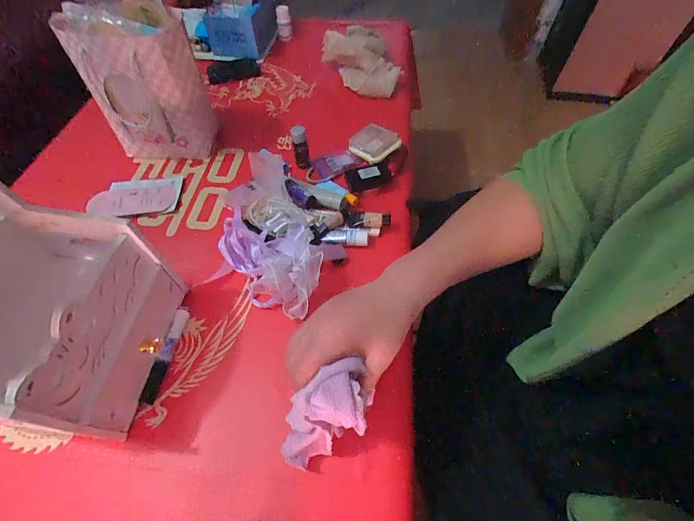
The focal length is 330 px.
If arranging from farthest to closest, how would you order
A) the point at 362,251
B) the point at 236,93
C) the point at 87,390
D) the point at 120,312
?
the point at 236,93
the point at 362,251
the point at 120,312
the point at 87,390

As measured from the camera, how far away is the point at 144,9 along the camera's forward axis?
1.453 feet

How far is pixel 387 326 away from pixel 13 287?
0.399 m

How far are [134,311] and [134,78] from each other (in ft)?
1.056

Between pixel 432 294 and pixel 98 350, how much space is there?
32.1 centimetres

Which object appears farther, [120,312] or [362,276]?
[362,276]

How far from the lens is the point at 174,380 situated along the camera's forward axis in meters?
0.382

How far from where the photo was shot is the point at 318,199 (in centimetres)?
50.0

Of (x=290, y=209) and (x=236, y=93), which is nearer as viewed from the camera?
(x=290, y=209)

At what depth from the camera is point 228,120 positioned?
69.1 cm

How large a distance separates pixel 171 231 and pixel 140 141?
0.174 metres

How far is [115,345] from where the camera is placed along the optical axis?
0.328 m

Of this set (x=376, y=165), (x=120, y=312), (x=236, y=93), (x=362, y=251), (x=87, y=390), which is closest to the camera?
(x=87, y=390)

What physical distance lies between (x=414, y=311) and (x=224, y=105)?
58.1 centimetres

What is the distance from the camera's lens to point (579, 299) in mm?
342

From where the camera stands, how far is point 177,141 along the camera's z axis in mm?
545

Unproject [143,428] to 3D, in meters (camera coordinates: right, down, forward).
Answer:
(-0.212, 0.175, 0.350)

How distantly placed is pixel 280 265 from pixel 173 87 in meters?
0.312

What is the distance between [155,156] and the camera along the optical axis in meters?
0.568

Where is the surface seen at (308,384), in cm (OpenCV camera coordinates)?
(-3.2, 10.3, 27.8)

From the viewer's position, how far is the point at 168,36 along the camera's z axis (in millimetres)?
437

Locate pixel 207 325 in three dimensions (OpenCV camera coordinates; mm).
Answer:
(-175, 81, 419)

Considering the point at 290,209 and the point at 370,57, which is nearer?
the point at 290,209
